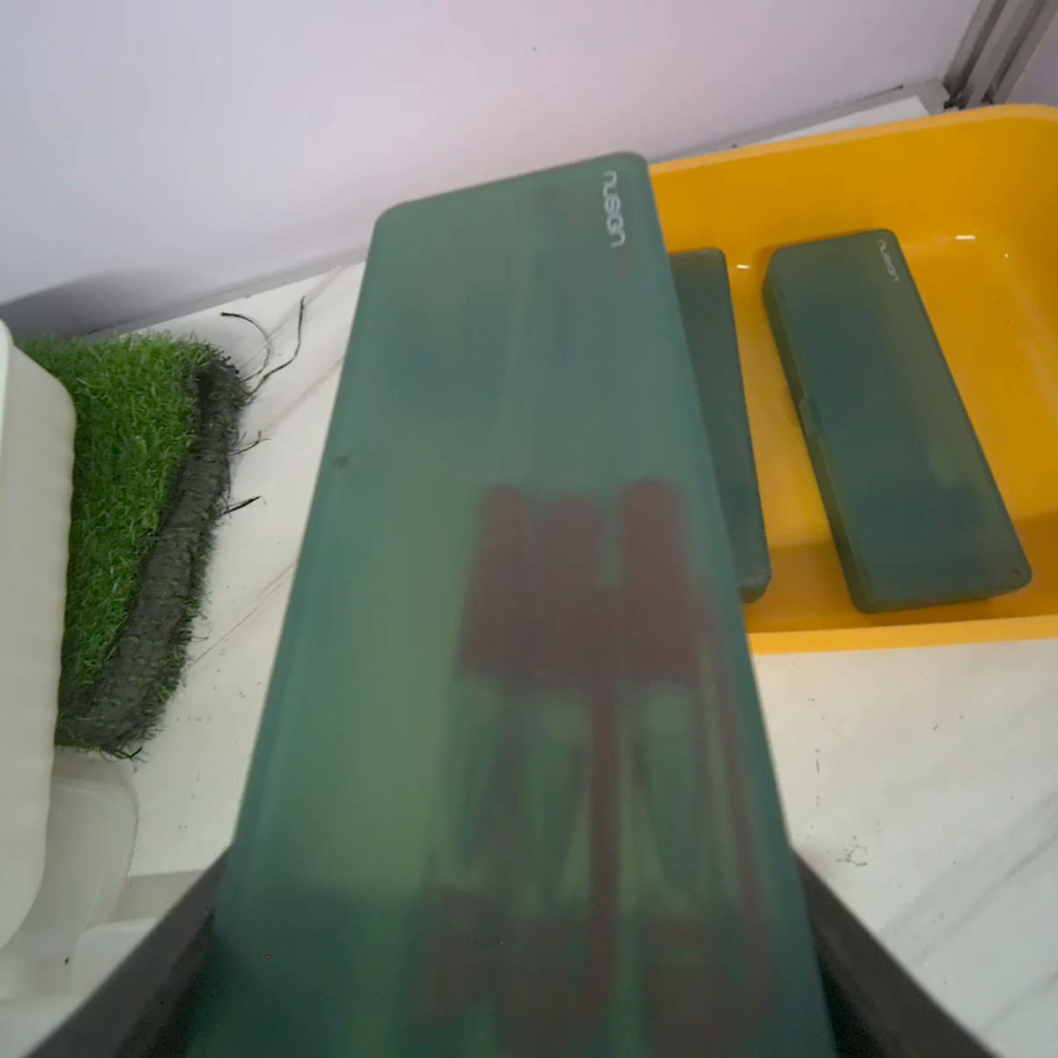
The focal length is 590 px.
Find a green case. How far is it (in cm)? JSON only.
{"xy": [920, 523], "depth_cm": 27.8}
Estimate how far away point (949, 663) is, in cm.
28.5
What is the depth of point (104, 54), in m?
0.334
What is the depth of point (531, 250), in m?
0.122
